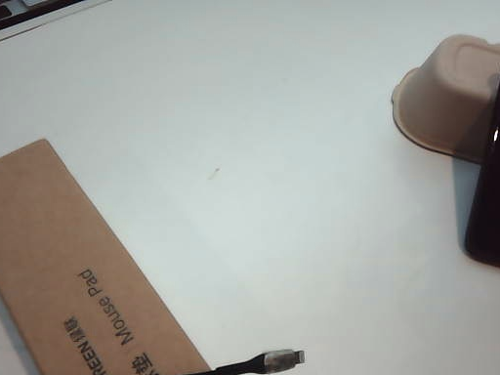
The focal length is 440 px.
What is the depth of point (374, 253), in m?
0.328
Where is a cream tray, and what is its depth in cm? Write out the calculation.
Location: (445, 92)
Edges: (429, 149), (464, 35)
Span in pixels = sqrt((464 - 429)^2 + (149 - 35)^2) = 119 px
Actual span ≈ 10.3 cm
Depth = focal length * actual span / span in pixels = 440 * 10.3 / 119 = 38.1 cm
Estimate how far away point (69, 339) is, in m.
0.219
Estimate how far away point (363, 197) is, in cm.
35.5
